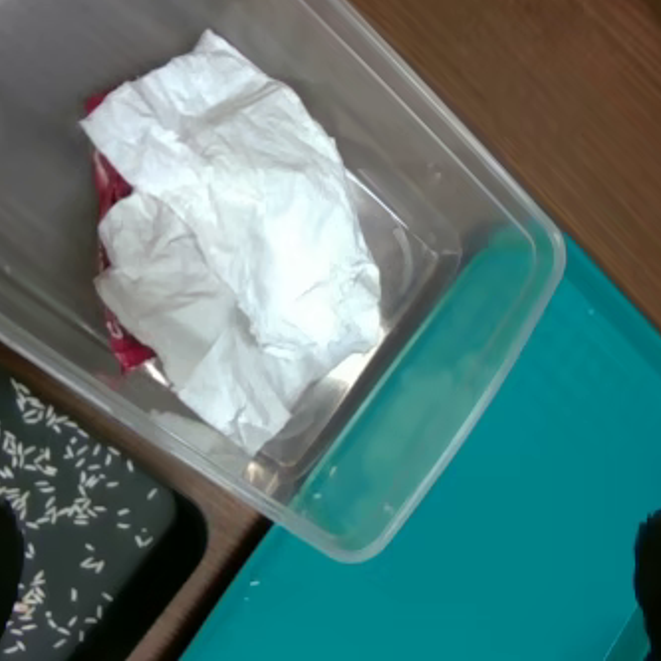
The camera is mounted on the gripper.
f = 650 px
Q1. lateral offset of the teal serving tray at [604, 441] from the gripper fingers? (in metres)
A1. Right 0.193 m

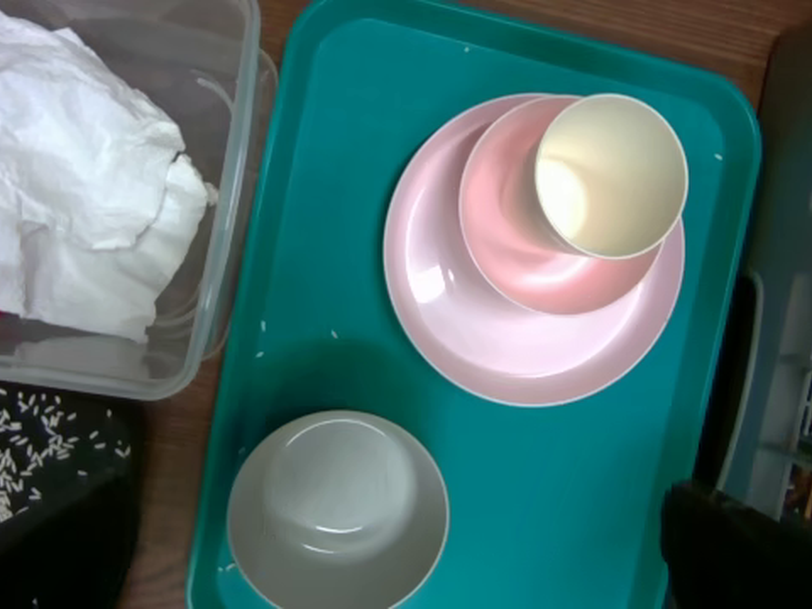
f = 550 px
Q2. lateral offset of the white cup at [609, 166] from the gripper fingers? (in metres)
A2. Right 0.114 m

